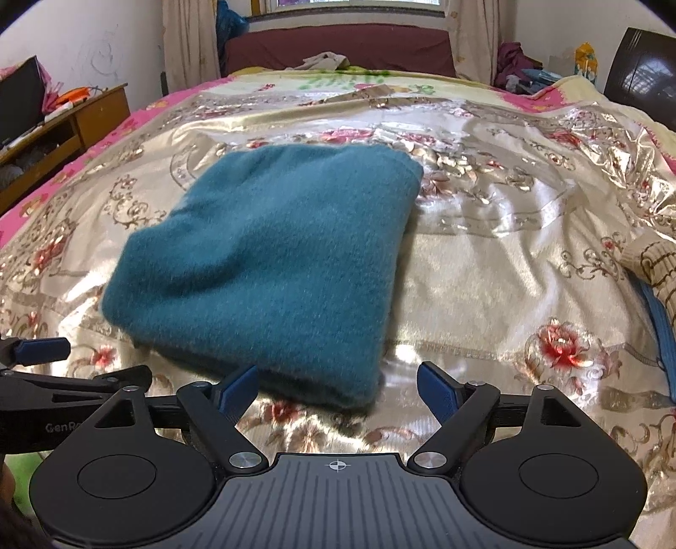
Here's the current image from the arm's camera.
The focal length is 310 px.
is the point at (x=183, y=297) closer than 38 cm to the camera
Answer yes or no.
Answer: yes
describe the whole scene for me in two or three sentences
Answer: a folded teal fuzzy cloth, maybe a blanket, lies on a bed with a shiny floral cover in a bedroom. a black gripper with blue fingertips is open at the bottom of the view. further back there's a dark red headboard under a window, with curtains either side and a wooden stand with a dark screen on the left.
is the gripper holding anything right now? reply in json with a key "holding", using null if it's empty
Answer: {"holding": null}
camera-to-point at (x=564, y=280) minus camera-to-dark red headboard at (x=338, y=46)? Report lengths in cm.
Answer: -130.5
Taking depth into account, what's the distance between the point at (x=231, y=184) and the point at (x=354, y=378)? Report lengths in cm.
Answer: 21.7
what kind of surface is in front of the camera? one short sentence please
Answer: it's a bed with a shiny, cream-gold floral cover on it.
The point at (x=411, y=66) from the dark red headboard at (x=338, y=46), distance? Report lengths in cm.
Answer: 48.4
